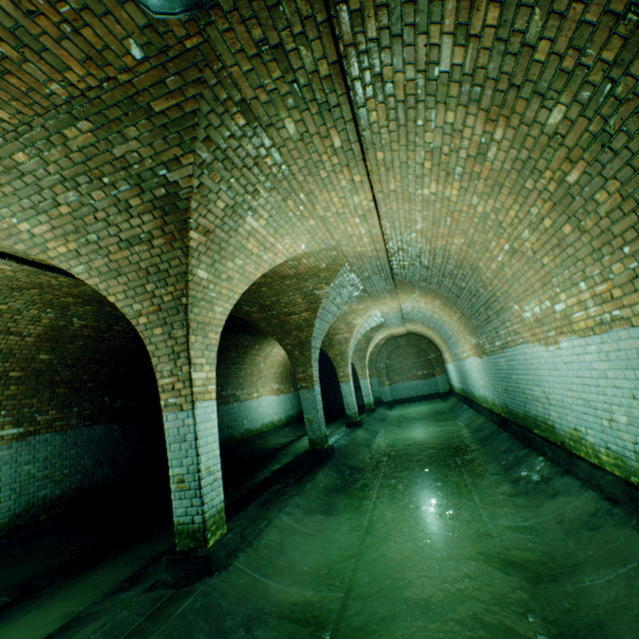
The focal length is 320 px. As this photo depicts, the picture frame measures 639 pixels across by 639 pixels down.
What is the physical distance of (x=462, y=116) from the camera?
9.68 ft

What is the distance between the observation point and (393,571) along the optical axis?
12.5ft

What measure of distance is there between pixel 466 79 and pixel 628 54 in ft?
3.47

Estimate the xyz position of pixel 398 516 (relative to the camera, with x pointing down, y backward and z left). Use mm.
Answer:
(3235, -5242, -1302)

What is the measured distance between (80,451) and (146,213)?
267 inches

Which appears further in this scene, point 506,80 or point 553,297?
point 553,297

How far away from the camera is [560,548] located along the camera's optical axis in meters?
3.36

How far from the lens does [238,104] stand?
2857mm

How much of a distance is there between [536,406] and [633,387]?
3000mm

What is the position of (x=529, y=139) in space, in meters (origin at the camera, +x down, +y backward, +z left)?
(-1.55, -2.75, -1.81)

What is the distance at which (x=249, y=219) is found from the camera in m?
4.19

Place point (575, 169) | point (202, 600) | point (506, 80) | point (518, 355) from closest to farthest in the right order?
1. point (506, 80)
2. point (575, 169)
3. point (202, 600)
4. point (518, 355)

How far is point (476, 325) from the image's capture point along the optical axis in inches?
330

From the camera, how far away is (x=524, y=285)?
4.61 meters

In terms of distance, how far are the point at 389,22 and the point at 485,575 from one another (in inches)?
205

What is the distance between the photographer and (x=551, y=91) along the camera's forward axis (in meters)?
2.29

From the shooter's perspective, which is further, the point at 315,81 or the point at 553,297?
the point at 553,297

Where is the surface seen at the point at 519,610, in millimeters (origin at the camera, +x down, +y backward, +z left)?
(2633, -2891, -1811)

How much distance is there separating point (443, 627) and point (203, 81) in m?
5.11

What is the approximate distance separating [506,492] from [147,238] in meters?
6.25

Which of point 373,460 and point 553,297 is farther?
point 373,460

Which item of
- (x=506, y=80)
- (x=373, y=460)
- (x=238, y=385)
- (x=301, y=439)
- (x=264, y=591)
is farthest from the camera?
(x=301, y=439)

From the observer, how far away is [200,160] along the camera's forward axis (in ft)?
10.3
